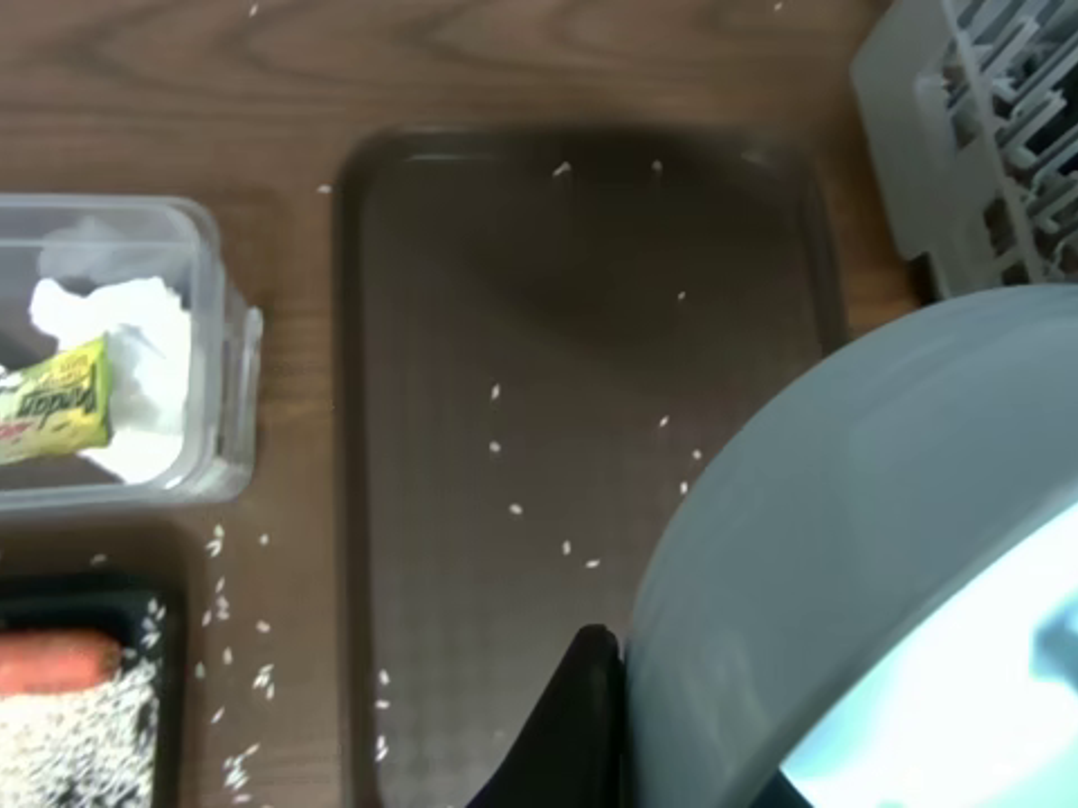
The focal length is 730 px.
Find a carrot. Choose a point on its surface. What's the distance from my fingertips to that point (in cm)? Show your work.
Where the fingertips would meet: pixel (631, 662), depth ≈ 9.5 cm
Carrot: pixel (41, 660), depth ≈ 32.4 cm
Ahead = object depth - fingertip depth = 32.4 - 9.5 = 22.9 cm
Right of the fingertips ≈ -26.8 cm
Down from the fingertips ≈ 8.2 cm
Total distance = √(ahead² + right² + down²) = √(22.9² + (-26.8)² + 8.2²) = 36.2 cm
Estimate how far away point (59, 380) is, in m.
0.349
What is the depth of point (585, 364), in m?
0.429
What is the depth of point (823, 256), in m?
0.474
